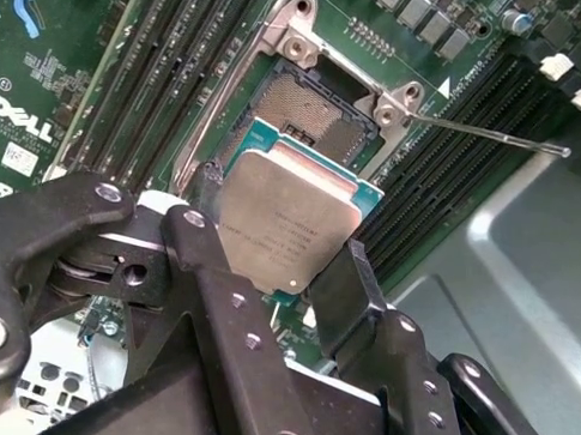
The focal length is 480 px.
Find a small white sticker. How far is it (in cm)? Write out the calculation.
Position in the image: (18, 158)
Edge pixels: (5, 152), (34, 166)
Apparent size = √((34 − 5)² + (166 − 152)²) = 32 px
Physical size ≈ 1.3 cm
Distance from the camera = focal length × physical size / apparent size = 480 × 1.3 / 32 = 19.5 cm
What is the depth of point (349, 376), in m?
0.12
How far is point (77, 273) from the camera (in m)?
0.10
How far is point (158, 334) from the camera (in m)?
0.10
